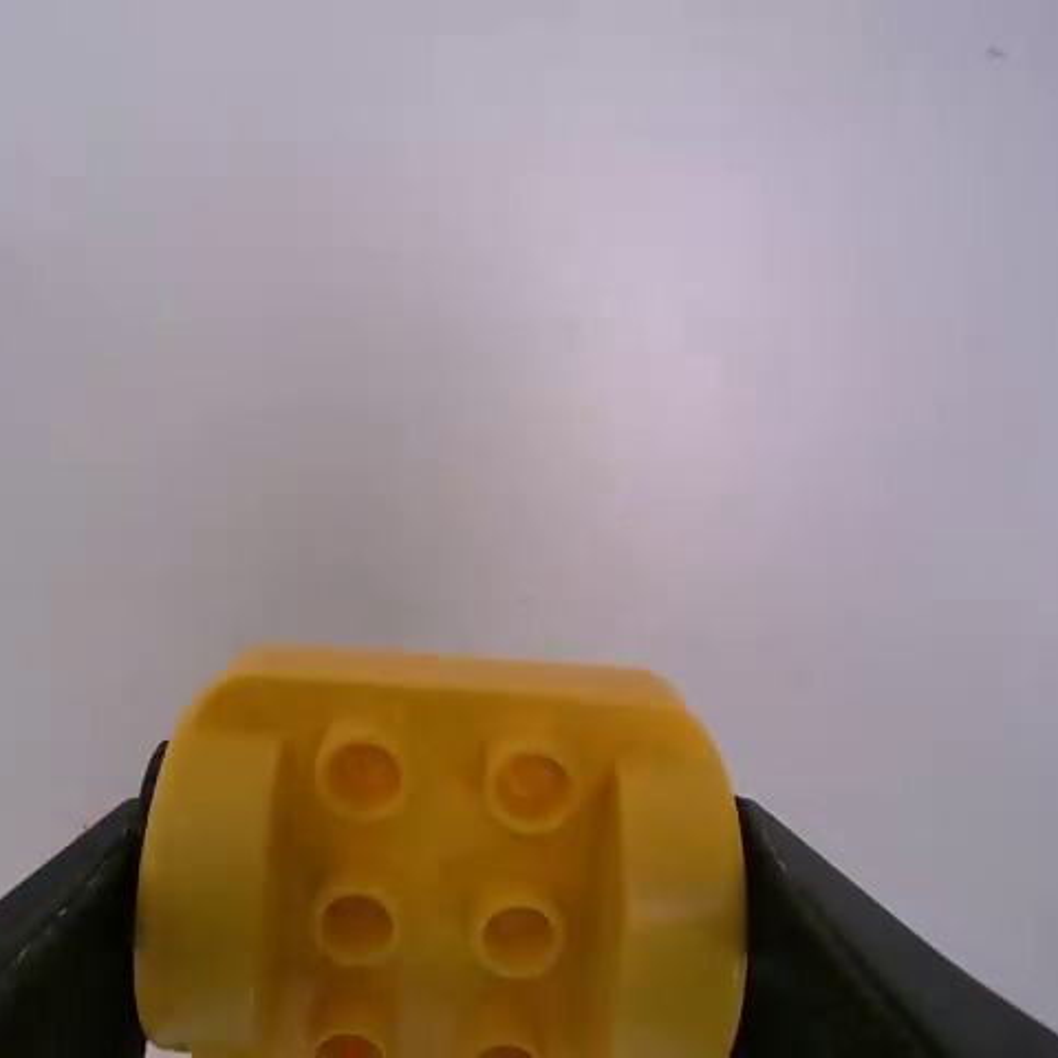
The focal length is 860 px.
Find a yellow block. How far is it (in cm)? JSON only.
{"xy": [415, 858], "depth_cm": 8.1}
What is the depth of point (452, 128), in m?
0.21
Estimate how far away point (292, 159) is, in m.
0.21
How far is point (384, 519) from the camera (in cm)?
23.2
